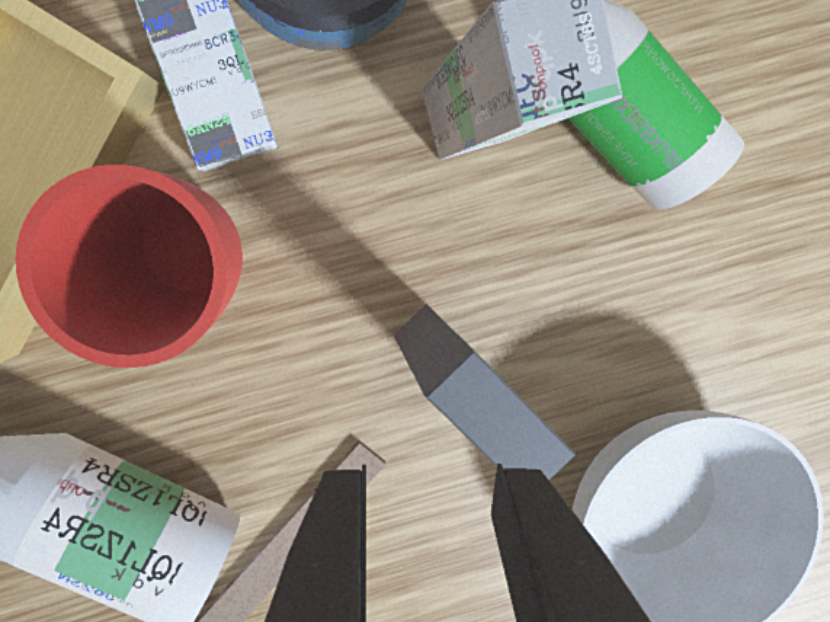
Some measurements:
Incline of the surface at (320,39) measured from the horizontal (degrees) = 90
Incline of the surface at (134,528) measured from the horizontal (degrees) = 42
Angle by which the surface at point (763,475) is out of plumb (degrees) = 34
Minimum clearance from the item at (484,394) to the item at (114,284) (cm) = 7.2
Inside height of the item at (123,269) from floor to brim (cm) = 7.9
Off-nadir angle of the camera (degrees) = 14
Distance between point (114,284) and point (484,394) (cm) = 15.2
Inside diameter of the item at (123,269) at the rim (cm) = 5.5
